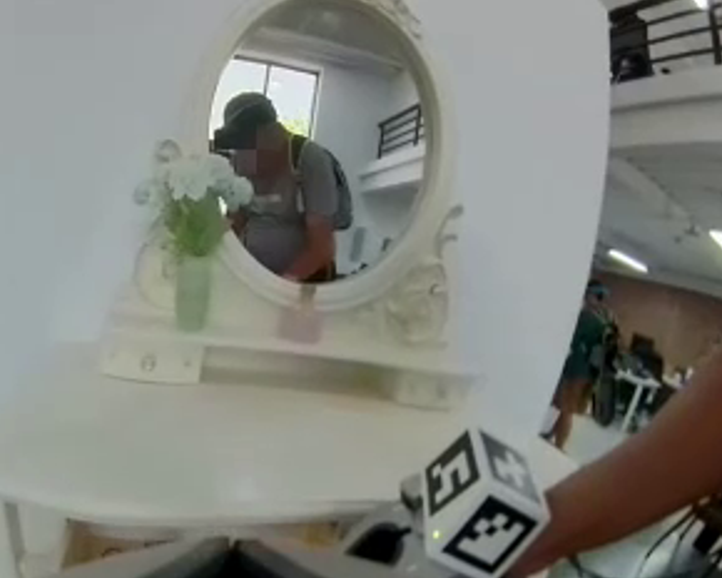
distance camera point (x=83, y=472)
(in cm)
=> 27.5
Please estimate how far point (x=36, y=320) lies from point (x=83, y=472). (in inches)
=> 18.5
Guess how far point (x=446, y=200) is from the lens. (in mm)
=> 841
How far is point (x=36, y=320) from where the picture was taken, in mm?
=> 549
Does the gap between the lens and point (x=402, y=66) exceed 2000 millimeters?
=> No
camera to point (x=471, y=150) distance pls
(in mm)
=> 874
